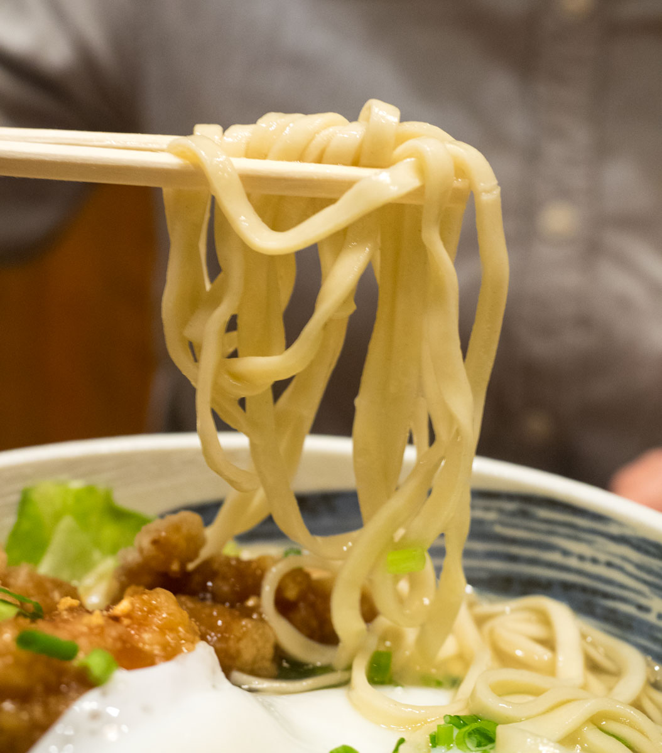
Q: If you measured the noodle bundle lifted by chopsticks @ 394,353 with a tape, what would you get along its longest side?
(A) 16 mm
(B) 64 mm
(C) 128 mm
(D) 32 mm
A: (C)
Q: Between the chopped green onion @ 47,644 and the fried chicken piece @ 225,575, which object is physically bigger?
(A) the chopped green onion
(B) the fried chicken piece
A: (B)
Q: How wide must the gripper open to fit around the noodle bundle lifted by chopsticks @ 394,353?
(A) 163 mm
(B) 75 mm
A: (B)
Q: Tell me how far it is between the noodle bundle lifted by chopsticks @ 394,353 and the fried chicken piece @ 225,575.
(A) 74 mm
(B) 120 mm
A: (A)
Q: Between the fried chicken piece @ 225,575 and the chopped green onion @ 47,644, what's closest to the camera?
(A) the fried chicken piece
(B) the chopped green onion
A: (B)
